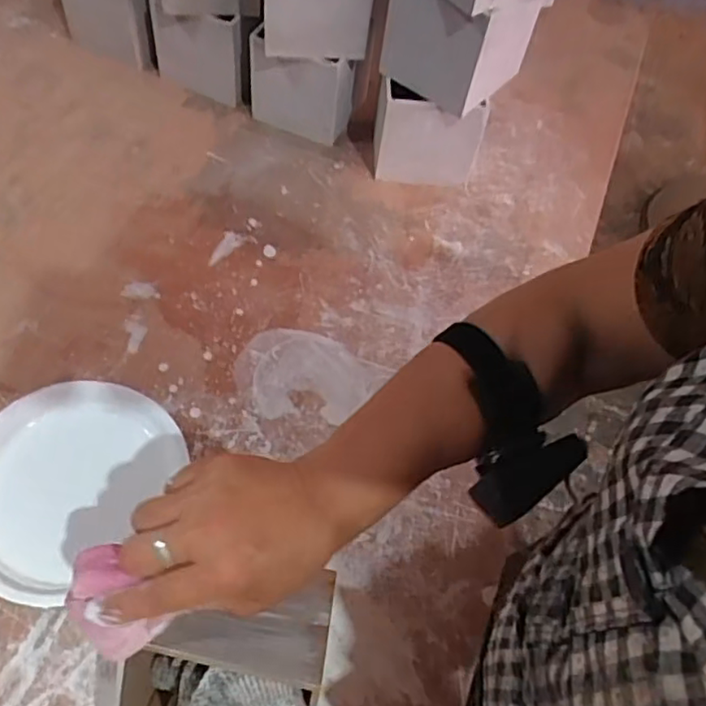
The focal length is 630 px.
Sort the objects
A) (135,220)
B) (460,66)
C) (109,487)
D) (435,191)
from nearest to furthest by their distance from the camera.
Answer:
1. (109,487)
2. (460,66)
3. (135,220)
4. (435,191)

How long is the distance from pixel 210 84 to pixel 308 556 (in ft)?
2.141

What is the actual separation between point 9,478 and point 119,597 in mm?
226

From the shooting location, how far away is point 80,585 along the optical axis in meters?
0.319

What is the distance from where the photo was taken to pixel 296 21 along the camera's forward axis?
65.7cm

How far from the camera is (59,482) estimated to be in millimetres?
481

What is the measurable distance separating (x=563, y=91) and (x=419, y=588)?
0.687 meters

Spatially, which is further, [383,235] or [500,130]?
[500,130]

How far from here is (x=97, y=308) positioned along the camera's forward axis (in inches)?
24.18

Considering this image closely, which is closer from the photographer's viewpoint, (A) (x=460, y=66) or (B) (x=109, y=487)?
(B) (x=109, y=487)

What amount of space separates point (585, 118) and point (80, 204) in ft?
2.128

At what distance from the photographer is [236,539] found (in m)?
0.302

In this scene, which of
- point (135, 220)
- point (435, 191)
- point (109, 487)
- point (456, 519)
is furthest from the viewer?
point (435, 191)

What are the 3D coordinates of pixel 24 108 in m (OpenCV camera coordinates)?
(-0.397, -0.295, 0.744)

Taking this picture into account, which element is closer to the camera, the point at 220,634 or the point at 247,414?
the point at 220,634

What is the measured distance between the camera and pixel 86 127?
74.6 cm

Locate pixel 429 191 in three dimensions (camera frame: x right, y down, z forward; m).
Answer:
(0.089, -0.190, 0.753)

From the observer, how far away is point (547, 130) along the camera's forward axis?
0.828 metres

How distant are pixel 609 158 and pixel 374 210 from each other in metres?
0.321

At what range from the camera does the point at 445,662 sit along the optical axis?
48.7 cm

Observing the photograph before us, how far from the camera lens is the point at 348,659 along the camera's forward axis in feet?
1.572

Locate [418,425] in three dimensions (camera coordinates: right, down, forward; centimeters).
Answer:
(3.6, 4.1, 35.5)

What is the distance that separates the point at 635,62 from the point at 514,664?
857 mm
